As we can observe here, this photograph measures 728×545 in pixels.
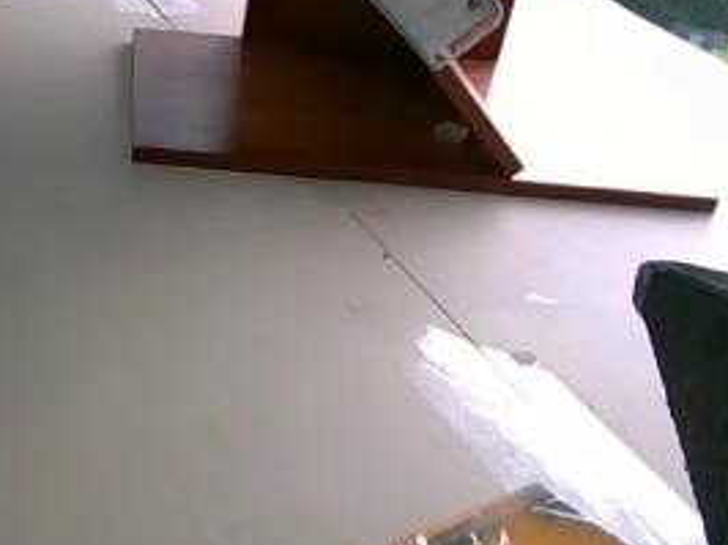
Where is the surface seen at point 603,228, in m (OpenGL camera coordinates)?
(0.110, 0.022, -0.539)

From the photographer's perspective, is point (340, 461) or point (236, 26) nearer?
point (340, 461)

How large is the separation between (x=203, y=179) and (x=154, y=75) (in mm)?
111

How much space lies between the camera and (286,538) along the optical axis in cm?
31.6

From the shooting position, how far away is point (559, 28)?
0.782 meters

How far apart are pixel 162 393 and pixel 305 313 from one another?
0.080 metres

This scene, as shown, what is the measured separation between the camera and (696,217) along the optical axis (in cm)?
56.8

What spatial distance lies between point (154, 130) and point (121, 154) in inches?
0.92

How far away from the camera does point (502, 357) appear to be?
0.425m

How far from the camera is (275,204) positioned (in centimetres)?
49.8

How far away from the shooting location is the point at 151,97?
0.556m

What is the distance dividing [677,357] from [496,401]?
0.979ft

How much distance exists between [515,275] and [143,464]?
0.681ft

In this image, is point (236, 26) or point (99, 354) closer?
point (99, 354)

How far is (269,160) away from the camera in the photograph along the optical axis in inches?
20.47

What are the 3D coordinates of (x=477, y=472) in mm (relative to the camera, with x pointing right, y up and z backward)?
(34, -63, -361)

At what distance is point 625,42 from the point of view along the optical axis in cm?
78.6

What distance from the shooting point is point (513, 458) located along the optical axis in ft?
1.217

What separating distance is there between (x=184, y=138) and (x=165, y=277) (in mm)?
117

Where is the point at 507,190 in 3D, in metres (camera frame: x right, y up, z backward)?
(0.068, 0.041, -0.552)
